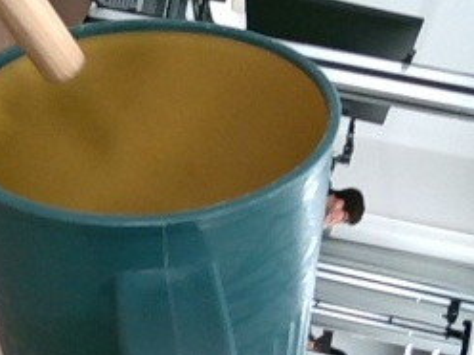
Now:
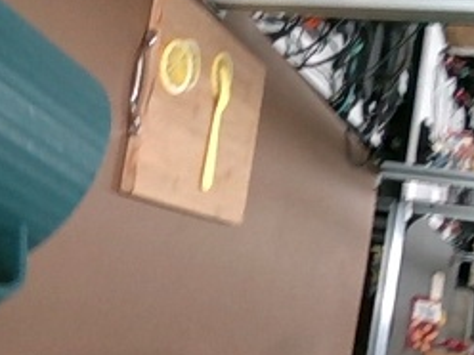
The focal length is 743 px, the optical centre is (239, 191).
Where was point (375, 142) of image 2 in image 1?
hidden
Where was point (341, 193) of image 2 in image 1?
hidden
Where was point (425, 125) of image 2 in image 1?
hidden
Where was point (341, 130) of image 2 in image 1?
hidden
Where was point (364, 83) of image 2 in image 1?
hidden
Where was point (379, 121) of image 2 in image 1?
hidden
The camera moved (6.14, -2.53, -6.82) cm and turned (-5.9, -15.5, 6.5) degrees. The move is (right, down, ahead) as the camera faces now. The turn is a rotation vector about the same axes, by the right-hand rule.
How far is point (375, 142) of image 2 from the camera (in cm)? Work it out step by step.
Match in image 1: hidden, so can't triangulate
Estimated depth ~ 191.2 cm
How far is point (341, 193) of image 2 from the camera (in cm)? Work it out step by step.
Match in image 1: hidden, so can't triangulate
Estimated depth ~ 167.7 cm
